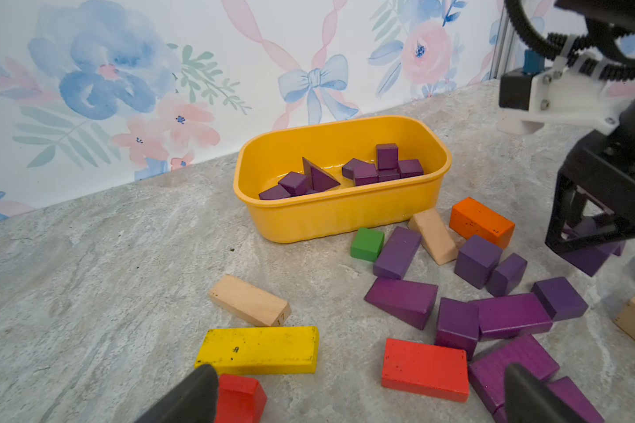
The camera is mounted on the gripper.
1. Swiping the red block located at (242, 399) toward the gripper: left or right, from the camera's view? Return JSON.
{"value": "right"}
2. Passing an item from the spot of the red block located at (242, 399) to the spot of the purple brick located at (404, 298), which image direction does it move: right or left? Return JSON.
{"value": "right"}
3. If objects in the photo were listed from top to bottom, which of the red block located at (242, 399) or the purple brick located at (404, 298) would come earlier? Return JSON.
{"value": "the purple brick"}
